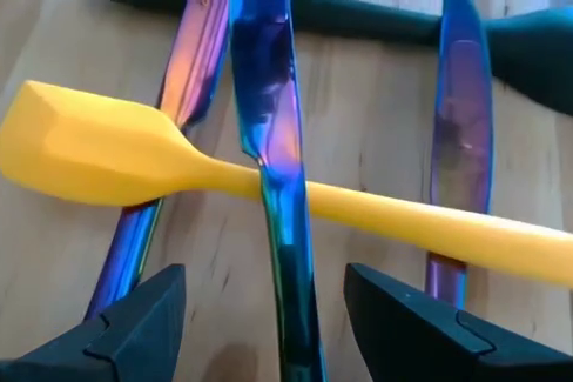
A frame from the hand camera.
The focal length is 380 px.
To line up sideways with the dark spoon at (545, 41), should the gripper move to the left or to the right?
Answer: right
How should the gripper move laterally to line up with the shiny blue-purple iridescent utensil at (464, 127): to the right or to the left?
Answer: right
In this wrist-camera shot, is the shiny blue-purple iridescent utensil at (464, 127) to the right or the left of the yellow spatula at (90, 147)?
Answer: right
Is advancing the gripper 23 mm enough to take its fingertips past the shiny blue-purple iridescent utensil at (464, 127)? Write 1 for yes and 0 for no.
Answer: 0
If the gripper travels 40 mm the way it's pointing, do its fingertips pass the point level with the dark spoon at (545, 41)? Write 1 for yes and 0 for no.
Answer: 0
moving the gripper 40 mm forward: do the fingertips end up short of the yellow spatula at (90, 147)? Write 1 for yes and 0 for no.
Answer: 0
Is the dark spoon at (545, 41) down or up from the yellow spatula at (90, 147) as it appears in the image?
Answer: up
